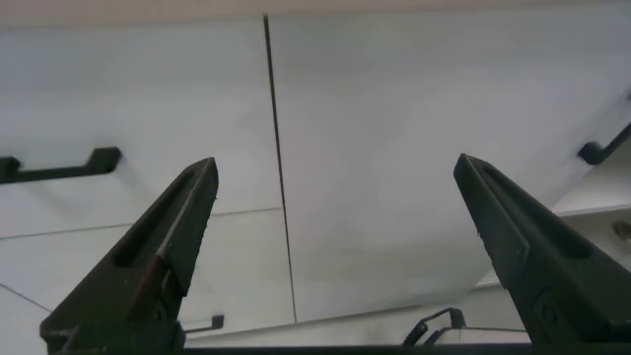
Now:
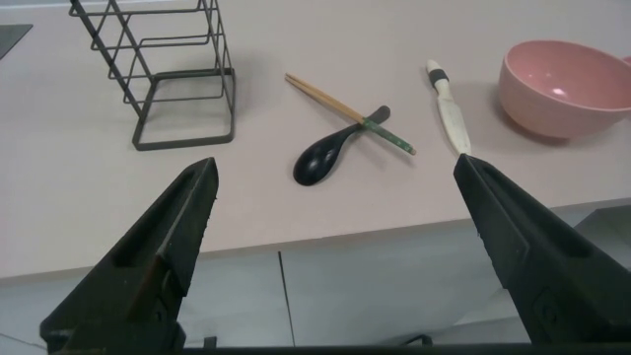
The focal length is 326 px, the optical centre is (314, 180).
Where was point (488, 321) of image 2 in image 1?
hidden
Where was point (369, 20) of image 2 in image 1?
out of view
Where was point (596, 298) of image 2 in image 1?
on the gripper
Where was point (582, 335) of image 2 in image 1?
on the gripper
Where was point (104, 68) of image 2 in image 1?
out of view
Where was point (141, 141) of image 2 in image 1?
out of view
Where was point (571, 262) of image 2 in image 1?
on the gripper
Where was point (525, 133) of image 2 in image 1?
out of view
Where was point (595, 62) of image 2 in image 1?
out of view
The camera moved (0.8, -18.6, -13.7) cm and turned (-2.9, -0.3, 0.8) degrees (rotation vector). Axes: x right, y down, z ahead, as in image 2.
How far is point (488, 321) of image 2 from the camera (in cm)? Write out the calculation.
Same point in image 1: hidden, so can't triangulate
Estimated depth: about 98.5 cm
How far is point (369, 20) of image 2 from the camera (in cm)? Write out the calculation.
Same point in image 1: out of view, so can't triangulate
Estimated depth: about 61.8 cm
